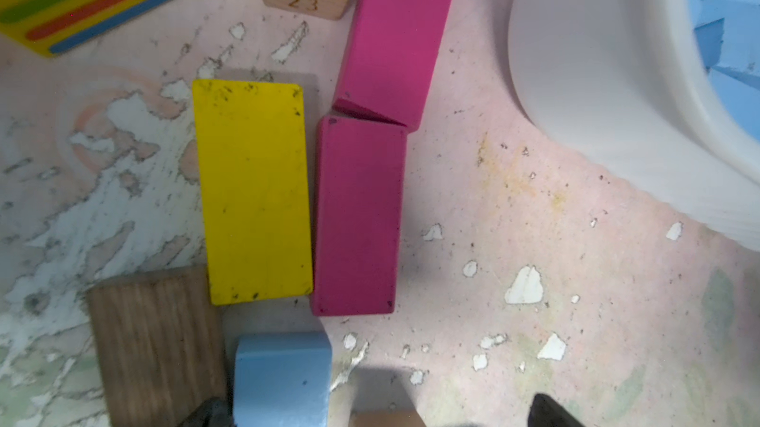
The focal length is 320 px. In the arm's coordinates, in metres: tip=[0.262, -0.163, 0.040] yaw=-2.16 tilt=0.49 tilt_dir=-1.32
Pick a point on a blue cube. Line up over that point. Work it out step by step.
Blue cube: pixel (280, 399)
Where the gripper would land: (350, 349)
Error right in the picture ~ -0.027 m
Error up in the picture ~ -0.003 m
Picture right, in the arm's axes = (cos(yaw), sin(yaw)) = (cos(-2.16), sin(-2.16)) = (-0.556, -0.831)
Picture up, in the arm's axes = (-sin(yaw), cos(yaw)) = (0.831, -0.556)
Move = error right * picture right + error up * picture up = -0.027 * (-0.556, -0.831) + (-0.003) * (0.831, -0.556) = (0.013, 0.024) m
New position = tip + move = (0.262, -0.163) + (0.013, 0.024) = (0.275, -0.139) m
Length of the move = sqrt(0.013**2 + 0.024**2) = 0.027 m
Lined up already (within 0.02 m)? 0.027 >= 0.02, so no
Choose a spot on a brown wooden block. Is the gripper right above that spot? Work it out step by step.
Brown wooden block: pixel (157, 327)
Where the gripper would land: (350, 349)
Error right in the picture ~ -0.059 m
Error up in the picture ~ 0.023 m
Picture right, in the arm's axes = (cos(yaw), sin(yaw)) = (cos(-2.16), sin(-2.16)) = (-0.556, -0.831)
Picture up, in the arm's axes = (-sin(yaw), cos(yaw)) = (0.831, -0.556)
Move = error right * picture right + error up * picture up = -0.059 * (-0.556, -0.831) + 0.023 * (0.831, -0.556) = (0.052, 0.036) m
New position = tip + move = (0.262, -0.163) + (0.052, 0.036) = (0.314, -0.127) m
Length of the move = sqrt(0.052**2 + 0.036**2) = 0.063 m
Lined up (within 0.02 m)? 0.063 >= 0.02, so no
